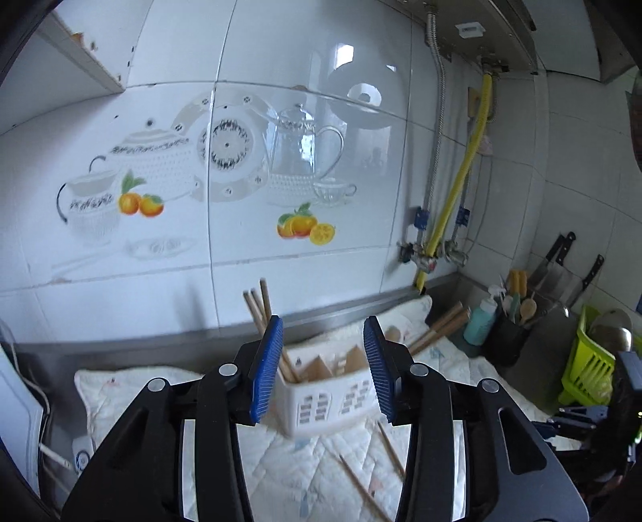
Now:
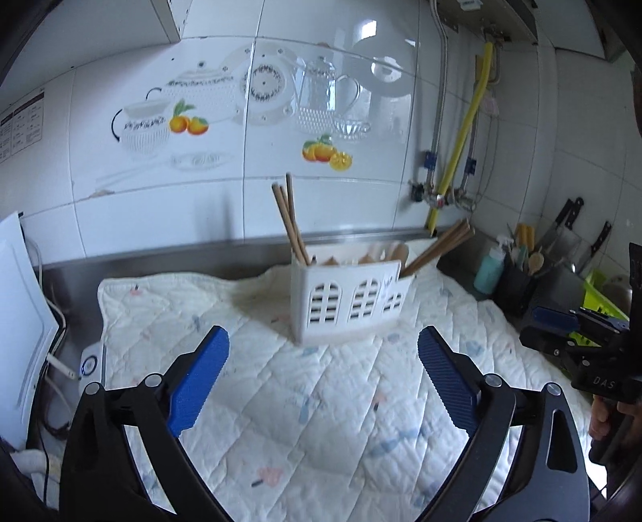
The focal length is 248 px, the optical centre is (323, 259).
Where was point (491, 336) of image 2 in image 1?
hidden
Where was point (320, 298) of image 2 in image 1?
[309, 406]
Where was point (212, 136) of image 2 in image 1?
[170, 217]
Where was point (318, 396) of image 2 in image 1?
[315, 490]
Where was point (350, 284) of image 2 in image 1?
[339, 390]
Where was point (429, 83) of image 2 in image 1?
[422, 127]
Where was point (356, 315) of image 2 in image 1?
[347, 410]
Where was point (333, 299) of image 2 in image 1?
[323, 404]
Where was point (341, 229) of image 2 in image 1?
[325, 305]
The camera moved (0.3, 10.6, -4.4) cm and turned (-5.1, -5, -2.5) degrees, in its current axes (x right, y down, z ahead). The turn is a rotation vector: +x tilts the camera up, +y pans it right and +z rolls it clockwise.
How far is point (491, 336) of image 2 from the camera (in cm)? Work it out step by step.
In image 1: hidden, so can't triangulate
Depth ≈ 39.7 cm
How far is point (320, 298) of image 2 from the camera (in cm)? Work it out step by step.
In image 1: (309, 406)
Lens distortion: too large to triangulate
Depth ≈ 33.2 cm
